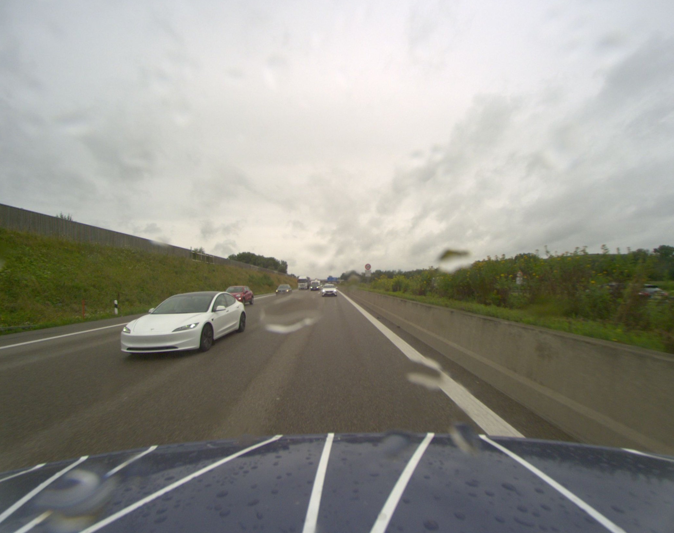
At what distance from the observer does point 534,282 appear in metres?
6.15

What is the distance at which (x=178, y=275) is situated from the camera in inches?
1516

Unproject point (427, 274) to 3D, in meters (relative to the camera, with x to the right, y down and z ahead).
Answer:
(4.18, 0.40, 13.85)

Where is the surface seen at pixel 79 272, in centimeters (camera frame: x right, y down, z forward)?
(-2077, 50, 2339)

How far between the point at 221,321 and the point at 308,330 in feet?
11.1

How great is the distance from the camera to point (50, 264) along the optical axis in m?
21.8

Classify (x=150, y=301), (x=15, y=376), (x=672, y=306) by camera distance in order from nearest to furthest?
(x=672, y=306), (x=15, y=376), (x=150, y=301)

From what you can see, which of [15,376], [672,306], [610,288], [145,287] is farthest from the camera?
[145,287]

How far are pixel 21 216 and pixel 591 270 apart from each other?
35.8 meters

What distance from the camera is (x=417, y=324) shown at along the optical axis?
8.02 meters

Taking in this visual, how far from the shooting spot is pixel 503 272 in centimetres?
749

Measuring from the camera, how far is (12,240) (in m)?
21.1

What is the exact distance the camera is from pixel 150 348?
620 cm

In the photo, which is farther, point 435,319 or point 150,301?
point 150,301

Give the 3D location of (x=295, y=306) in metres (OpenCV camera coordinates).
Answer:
(-3.10, 3.00, 21.77)

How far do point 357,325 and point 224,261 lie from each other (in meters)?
65.2

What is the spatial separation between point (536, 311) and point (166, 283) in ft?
116

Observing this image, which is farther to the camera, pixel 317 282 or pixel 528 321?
pixel 317 282

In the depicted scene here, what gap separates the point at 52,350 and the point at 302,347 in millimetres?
7369

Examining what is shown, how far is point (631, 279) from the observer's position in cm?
484

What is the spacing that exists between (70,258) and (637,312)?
33.4 m

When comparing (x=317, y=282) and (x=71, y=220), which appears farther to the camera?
(x=317, y=282)

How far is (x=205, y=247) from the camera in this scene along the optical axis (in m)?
61.7
